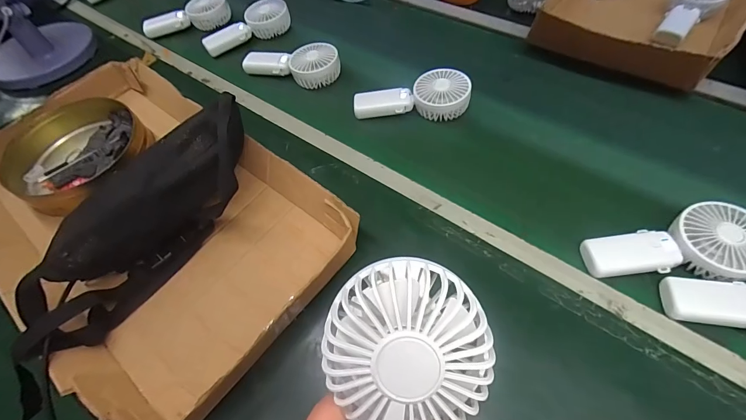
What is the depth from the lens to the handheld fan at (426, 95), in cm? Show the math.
Edges: (354, 95), (471, 94)
Real size across the line of sight ≈ 19.0 cm
Size in the image = sqrt((471 - 354)^2 + (95 - 94)^2) = 117 px
Focal length ≈ 360 px
Depth = focal length * real size / size in the image = 360 * 19.0 / 117 = 58.5 cm
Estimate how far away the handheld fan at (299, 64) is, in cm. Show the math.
Edges: (244, 71), (339, 57)
Real size across the line of sight ≈ 17.8 cm
Size in the image = sqrt((339 - 244)^2 + (71 - 57)^2) = 96 px
Depth = focal length * real size / size in the image = 360 * 17.8 / 96 = 66.8 cm
